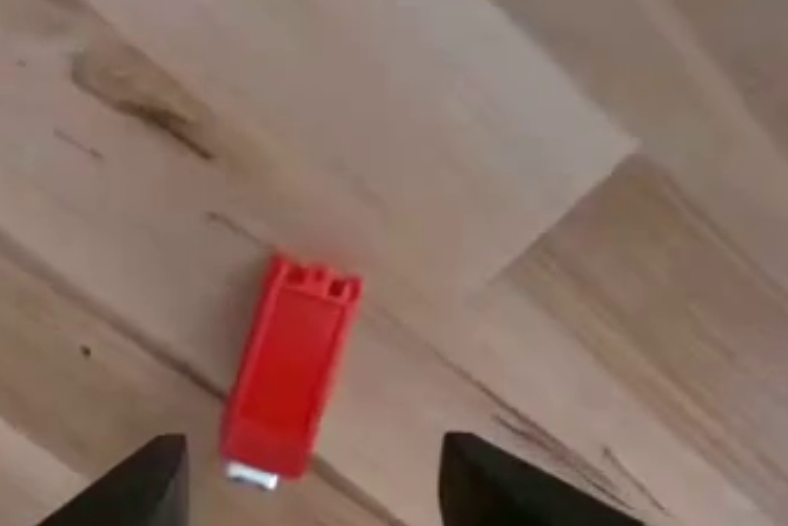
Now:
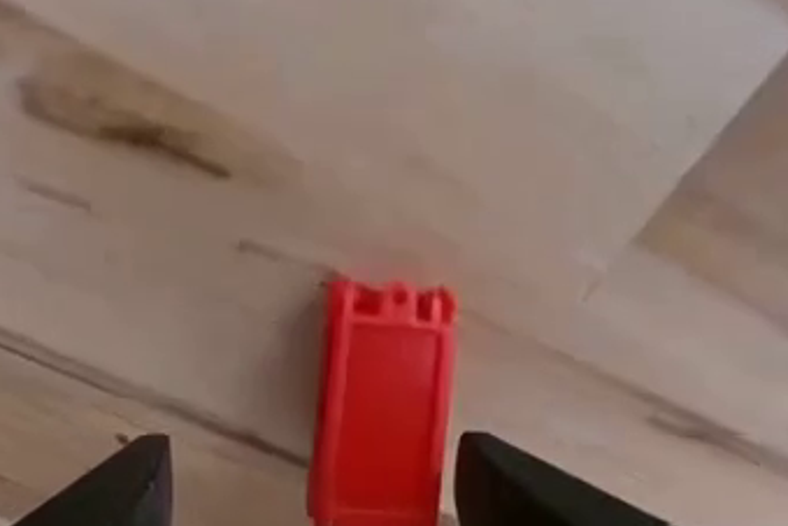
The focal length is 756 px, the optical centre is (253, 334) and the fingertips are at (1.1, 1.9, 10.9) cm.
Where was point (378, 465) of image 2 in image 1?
[277, 400]
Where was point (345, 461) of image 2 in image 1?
[252, 393]
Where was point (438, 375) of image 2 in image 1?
[335, 340]
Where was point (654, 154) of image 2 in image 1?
[521, 211]
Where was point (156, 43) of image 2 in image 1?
[180, 51]
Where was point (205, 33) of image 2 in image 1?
[217, 52]
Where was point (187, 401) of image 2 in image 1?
[140, 326]
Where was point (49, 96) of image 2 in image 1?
[91, 71]
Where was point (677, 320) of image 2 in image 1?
[526, 342]
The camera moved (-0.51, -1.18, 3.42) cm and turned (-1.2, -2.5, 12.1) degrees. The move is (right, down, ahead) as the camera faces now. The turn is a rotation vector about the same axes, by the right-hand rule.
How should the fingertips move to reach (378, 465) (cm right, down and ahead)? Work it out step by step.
Same point in image 1: (277, 400)
Lens distortion: small
Corrected for the turn = (277, 400) rotated by (1.2, 2.5, -12.1) degrees = (321, 374)
Parallax in y = 374 − 465 = -91 px
Pixels from centre = 374 − 334 = 40 px
Depth = (focal length × move down − pixels from centre × move ahead) ÷ parallax = (756 × (-1.18) − 40 × 3.42) ÷ (-91) = (-892.08 − 136.8) ÷ (-91) = -1028.88 ÷ (-91) = 11.3 cm
Right of the camera = (x − centre x) × depth ÷ focal length = (378 − 253) × 11.3 ÷ 756 = 1.9 cm
Down from the camera = (y − centre y) × depth ÷ focal length = (465 − 334) × 11.3 ÷ 756 = 2.0 cm
Offset = (right, down, depth) − fingertips = (1.9, 2.0, 11.3) − (1.1, 1.9, 10.9) = (0.8, 0.1, 0.4) cm
Between the fingers? yes
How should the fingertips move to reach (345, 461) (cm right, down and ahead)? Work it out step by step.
Same point in image 1: (252, 393)
Lens distortion: small
Corrected for the turn = (252, 393) rotated by (1.2, 2.5, -12.1) degrees = (295, 373)
Parallax in y = 373 − 461 = -88 px
Pixels from centre = 373 − 334 = 39 px
Depth = (focal length × move down − pixels from centre × move ahead) ÷ parallax = (756 × (-1.18) − 39 × 3.42) ÷ (-88) = (-892.08 − 133.38) ÷ (-88) = -1025.46 ÷ (-88) = 11.7 cm
Right of the camera = (x − centre x) × depth ÷ focal length = (345 − 253) × 11.7 ÷ 756 = 1.4 cm
Down from the camera = (y − centre y) × depth ÷ focal length = (461 − 334) × 11.7 ÷ 756 = 2.0 cm
Offset = (right, down, depth) − fingertips = (1.4, 2.0, 11.7) − (1.1, 1.9, 10.9) = (0.3, 0.1, 0.8) cm
Between the fingers? maybe
